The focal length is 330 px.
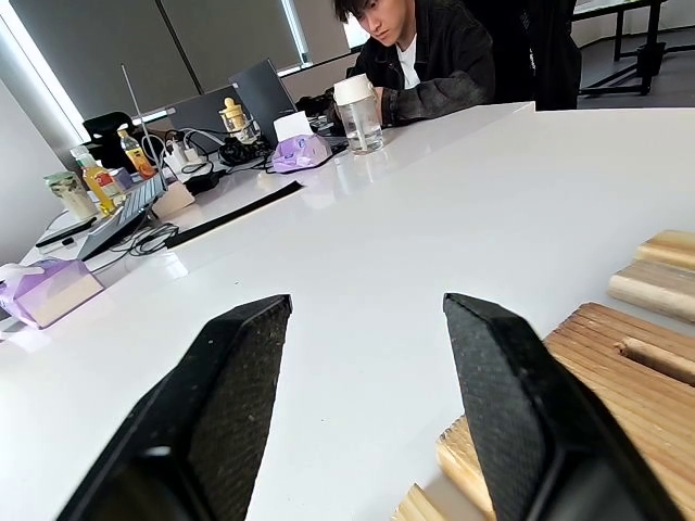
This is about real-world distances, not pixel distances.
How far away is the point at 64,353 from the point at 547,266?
0.527 m

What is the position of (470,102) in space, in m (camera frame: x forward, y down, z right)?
(0.845, -0.457, 0.293)

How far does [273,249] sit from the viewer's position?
1.552 feet

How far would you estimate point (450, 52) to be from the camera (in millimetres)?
868

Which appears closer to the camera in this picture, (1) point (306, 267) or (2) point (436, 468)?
(2) point (436, 468)

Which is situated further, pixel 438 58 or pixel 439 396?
pixel 438 58

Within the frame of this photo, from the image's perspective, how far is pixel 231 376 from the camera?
63mm

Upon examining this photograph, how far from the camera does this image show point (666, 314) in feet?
0.696

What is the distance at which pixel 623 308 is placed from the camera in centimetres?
23.0

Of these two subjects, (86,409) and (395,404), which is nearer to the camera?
(395,404)

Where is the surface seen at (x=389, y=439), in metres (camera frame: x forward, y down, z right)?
(0.199, 0.096, 0.020)

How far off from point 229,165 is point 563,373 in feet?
3.882

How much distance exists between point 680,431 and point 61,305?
25.21 inches

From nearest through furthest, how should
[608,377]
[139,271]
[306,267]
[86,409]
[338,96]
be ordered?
[608,377]
[86,409]
[306,267]
[139,271]
[338,96]

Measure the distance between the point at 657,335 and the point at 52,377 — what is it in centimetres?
52.1

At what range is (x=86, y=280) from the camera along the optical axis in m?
0.488

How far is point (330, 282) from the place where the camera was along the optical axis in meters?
0.358

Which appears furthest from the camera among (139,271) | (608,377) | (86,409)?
(139,271)

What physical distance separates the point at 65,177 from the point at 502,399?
1.266 metres

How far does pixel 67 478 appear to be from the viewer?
0.769 ft

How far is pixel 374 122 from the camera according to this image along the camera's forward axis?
29.01 inches

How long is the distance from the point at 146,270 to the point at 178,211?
0.314 m

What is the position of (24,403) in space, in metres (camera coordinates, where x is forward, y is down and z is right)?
(0.322, 0.122, -0.330)
